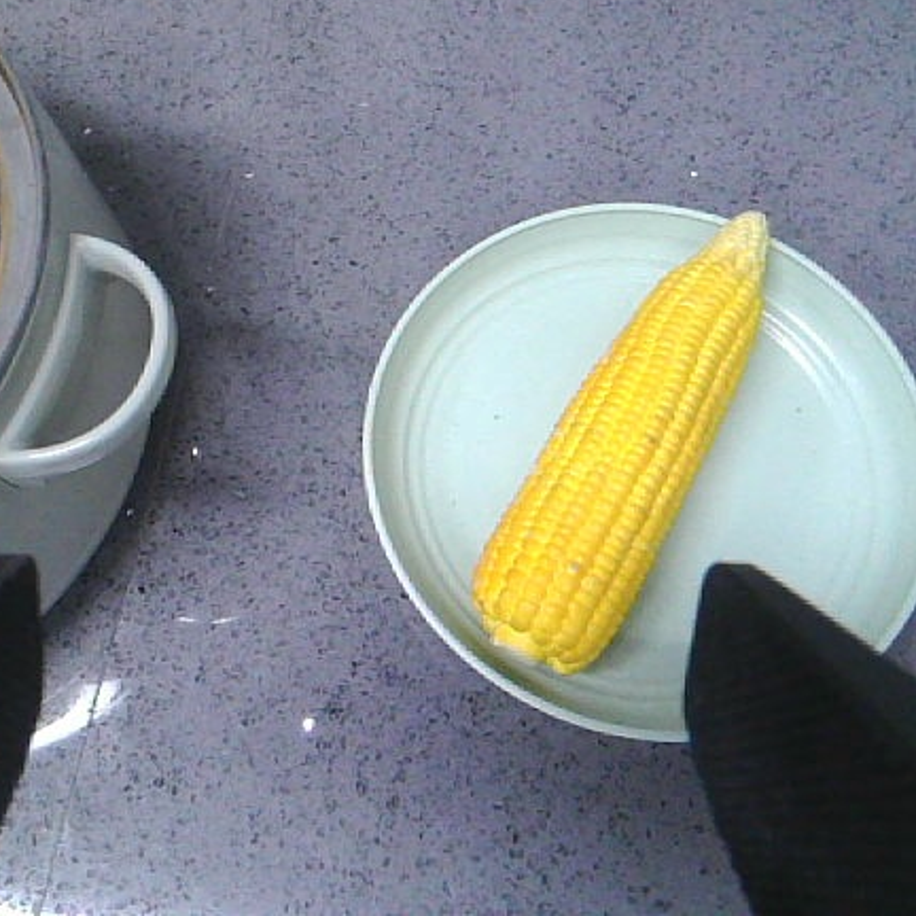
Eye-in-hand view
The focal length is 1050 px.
Input: Would the corn at pixel column 571, row 554 come within reach after the fingertips travel 13 centimeters straight toward it? (Y/N)
Output: N
Input: Does the pot at pixel column 20, row 469 need moving right or left to be centred horizontally in the frame?
Output: Right
Input: Does the distance from the fingertips to the white plate at pixel column 815, row 490, in a straight line, come to more than 10 centimeters? (Y/N)
Output: Y
